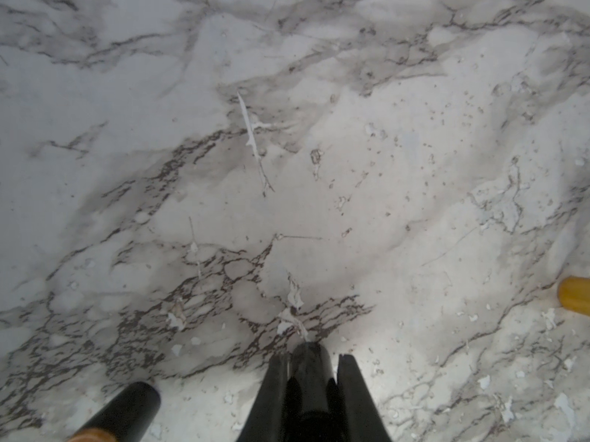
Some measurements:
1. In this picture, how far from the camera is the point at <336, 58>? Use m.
0.123 m
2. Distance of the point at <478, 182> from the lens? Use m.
0.125 m
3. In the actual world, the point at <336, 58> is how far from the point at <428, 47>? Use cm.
4.9 cm
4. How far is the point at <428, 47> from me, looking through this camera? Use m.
0.126 m
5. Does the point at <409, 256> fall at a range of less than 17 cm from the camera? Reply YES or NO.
YES
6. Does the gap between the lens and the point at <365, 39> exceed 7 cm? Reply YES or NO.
YES
